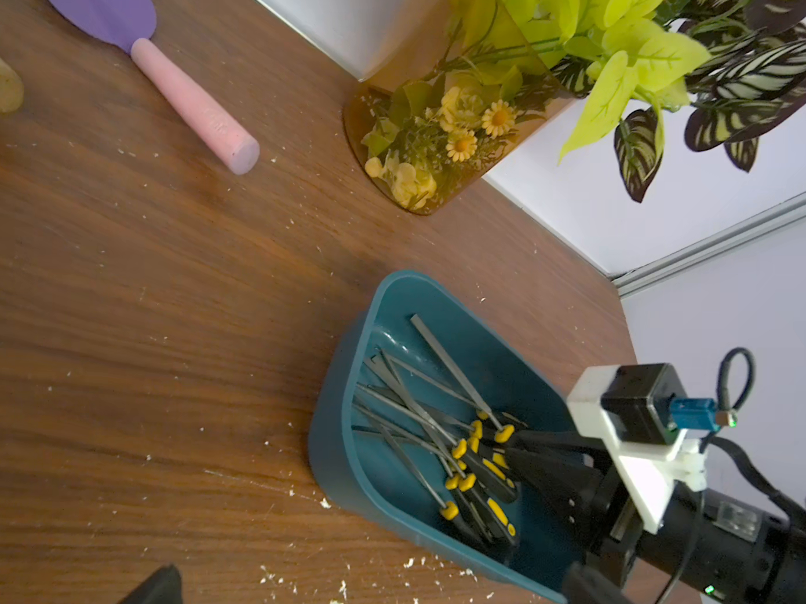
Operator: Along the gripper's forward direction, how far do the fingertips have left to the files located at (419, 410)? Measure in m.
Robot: ~0.199 m
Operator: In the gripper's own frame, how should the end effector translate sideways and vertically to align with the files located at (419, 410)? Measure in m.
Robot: right 0.041 m, down 0.092 m
